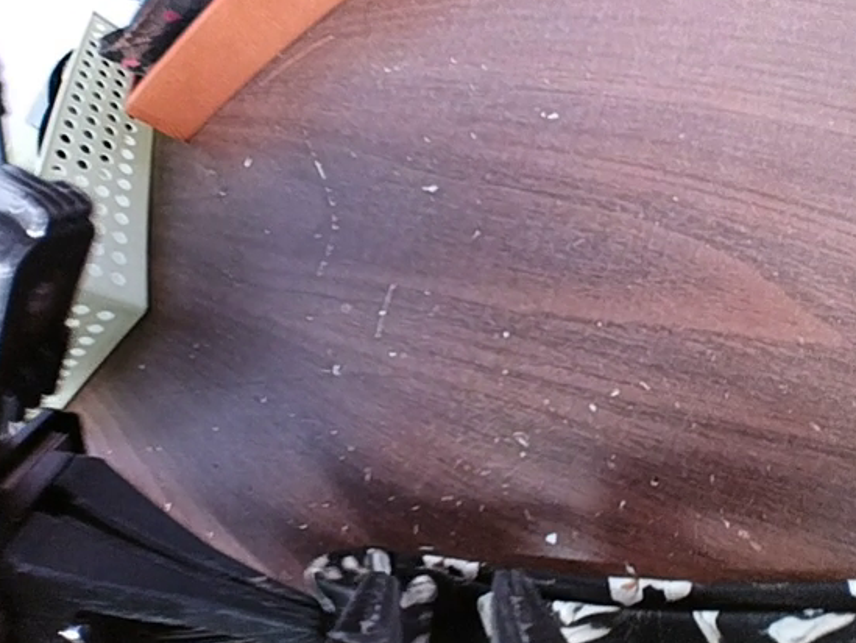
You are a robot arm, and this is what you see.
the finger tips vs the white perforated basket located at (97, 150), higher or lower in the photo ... lower
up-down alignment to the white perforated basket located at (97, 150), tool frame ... 70 mm up
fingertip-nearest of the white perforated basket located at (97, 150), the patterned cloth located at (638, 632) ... the patterned cloth
